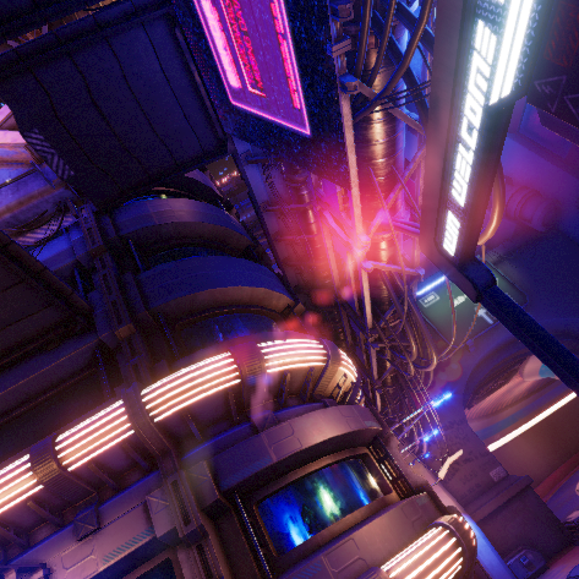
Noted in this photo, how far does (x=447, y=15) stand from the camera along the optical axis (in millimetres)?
2705

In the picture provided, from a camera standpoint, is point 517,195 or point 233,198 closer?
point 517,195

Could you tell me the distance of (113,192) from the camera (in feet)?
37.8

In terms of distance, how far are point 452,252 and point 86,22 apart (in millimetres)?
9198

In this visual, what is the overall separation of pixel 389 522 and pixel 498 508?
70.3 feet

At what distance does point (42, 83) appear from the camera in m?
9.23

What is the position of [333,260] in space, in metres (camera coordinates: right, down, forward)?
(1.60, -1.00, 13.75)

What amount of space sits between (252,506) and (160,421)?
2347 mm

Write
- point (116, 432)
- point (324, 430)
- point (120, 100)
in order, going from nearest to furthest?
point (116, 432), point (324, 430), point (120, 100)

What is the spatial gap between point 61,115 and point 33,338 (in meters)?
5.25

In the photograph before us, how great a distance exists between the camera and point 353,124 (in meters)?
8.21

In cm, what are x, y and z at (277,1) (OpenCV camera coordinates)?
(-16, -454, 649)

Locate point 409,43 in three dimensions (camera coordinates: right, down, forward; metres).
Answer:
(1.54, -3.10, 5.03)

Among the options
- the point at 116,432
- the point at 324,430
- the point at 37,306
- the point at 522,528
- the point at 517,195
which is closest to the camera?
the point at 116,432

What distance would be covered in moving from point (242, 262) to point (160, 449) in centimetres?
582

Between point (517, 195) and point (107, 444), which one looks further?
point (517, 195)

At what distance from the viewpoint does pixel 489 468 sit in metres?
24.3

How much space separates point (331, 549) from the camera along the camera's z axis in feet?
20.6

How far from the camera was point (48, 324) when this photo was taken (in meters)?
9.62

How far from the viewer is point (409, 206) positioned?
1074cm

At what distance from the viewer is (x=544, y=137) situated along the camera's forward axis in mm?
34305

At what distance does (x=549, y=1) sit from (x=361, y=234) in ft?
25.4

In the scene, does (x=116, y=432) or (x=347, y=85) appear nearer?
(x=347, y=85)
